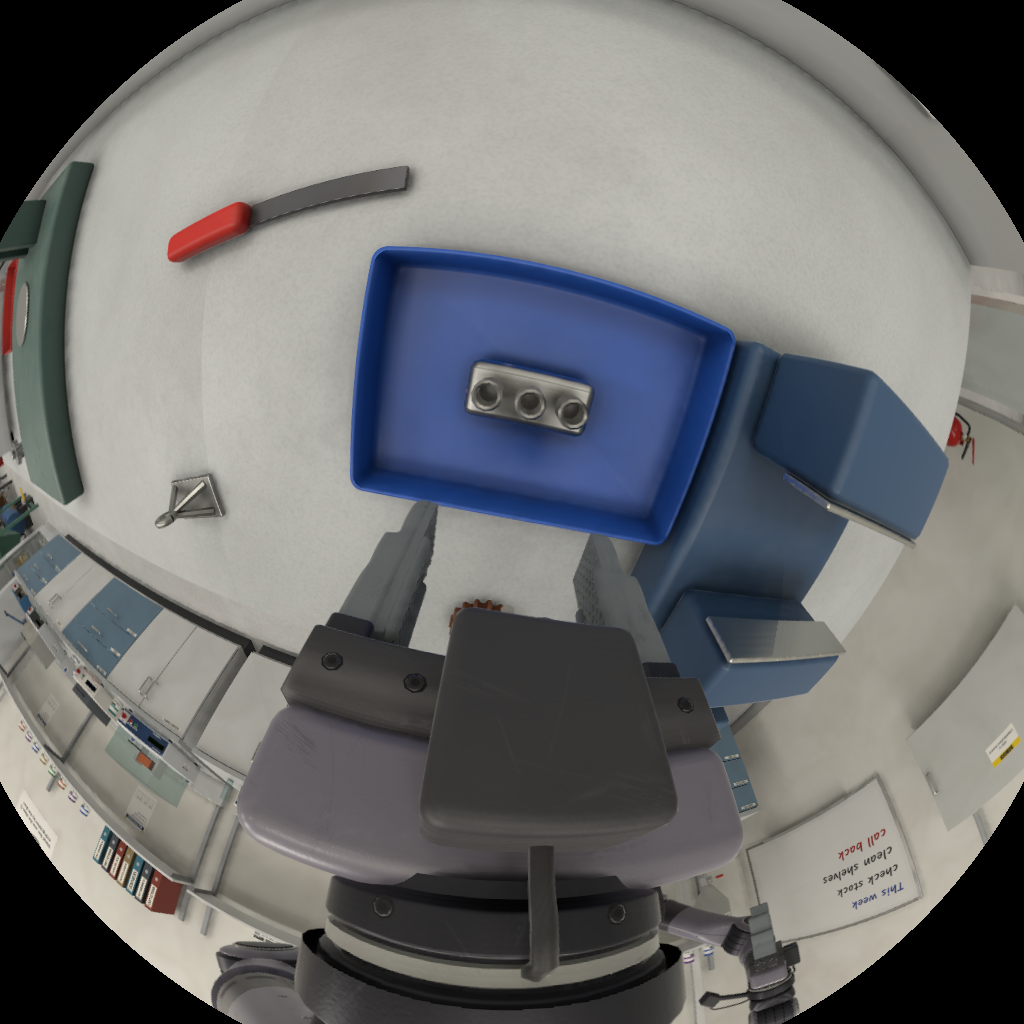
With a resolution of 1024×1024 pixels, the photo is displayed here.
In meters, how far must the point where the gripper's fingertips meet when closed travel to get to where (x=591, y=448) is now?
0.094

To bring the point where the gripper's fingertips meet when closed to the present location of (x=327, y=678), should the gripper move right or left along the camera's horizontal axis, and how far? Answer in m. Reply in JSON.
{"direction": "left", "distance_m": 0.035}

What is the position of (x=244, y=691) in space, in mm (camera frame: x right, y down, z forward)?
(-1406, 944, 1281)

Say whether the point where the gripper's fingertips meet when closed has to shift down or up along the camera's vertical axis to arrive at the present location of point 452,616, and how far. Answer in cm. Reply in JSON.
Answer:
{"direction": "down", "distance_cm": 7.4}

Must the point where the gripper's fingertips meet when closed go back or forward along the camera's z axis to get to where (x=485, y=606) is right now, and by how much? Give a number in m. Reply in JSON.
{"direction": "forward", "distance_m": 0.115}

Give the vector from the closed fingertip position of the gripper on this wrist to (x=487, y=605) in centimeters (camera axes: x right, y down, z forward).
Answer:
(-1.8, 6.0, 11.3)

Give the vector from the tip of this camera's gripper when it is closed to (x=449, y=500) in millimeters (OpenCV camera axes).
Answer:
(-35, -21, 44)

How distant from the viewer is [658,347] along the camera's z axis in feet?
0.599

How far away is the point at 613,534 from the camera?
0.206m

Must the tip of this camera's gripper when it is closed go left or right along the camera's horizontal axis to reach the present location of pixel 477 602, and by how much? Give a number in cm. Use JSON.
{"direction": "left", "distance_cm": 2.7}

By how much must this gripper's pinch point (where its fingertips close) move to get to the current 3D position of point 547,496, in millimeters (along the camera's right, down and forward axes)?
(24, -25, 72)

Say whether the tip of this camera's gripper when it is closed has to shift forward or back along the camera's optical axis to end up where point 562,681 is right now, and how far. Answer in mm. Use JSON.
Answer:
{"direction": "back", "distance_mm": 113}

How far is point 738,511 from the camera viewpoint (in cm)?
18.0

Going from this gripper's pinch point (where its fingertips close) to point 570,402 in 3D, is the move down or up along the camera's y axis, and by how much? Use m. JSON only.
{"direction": "up", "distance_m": 0.068}

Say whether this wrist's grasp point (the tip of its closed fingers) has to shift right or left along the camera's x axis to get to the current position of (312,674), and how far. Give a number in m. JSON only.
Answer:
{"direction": "left", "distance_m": 0.038}

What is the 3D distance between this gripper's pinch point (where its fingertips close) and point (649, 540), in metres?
0.101

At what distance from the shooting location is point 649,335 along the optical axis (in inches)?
7.07

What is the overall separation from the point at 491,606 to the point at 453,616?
3.2 centimetres
